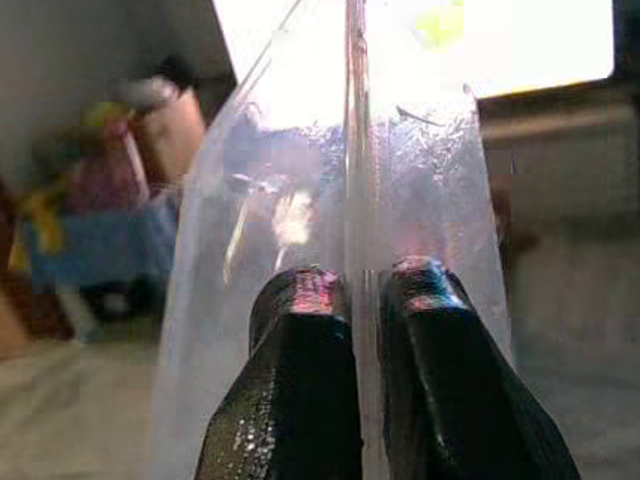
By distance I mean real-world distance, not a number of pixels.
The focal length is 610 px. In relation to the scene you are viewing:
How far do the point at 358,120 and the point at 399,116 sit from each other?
0.017 meters

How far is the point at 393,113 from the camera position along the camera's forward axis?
0.407 ft

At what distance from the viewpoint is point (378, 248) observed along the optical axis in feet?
0.327

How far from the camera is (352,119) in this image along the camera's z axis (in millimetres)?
113

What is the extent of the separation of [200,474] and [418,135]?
0.089 m

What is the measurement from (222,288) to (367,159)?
0.208ft

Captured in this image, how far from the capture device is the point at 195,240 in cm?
16.4

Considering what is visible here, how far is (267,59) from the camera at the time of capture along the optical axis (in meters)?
0.157

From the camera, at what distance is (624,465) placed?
3.060 ft

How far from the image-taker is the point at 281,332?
72 millimetres

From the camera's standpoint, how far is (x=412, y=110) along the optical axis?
0.131 meters

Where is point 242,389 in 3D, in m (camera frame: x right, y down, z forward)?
(-0.009, 0.017, 0.067)

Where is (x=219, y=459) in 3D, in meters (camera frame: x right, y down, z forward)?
(-0.010, 0.022, 0.061)

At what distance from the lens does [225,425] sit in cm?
6.4

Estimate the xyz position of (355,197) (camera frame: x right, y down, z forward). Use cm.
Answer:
(0.6, -0.7, 10.4)
